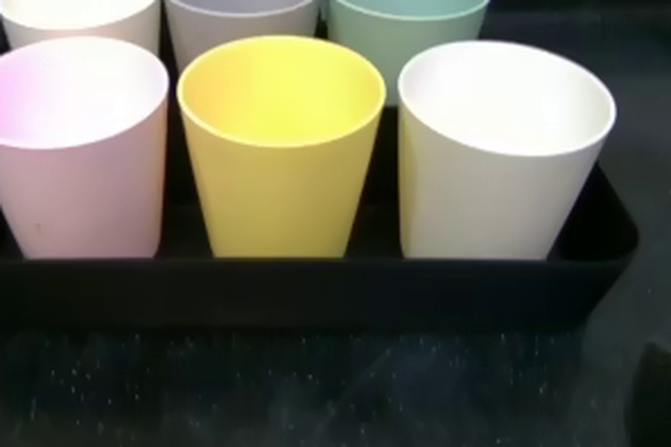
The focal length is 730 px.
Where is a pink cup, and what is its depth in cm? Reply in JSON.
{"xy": [71, 147], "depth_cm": 23.8}
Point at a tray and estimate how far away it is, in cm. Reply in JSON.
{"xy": [281, 292], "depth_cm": 27.6}
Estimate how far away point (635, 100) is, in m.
0.417
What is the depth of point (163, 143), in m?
0.276
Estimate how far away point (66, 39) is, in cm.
28.7
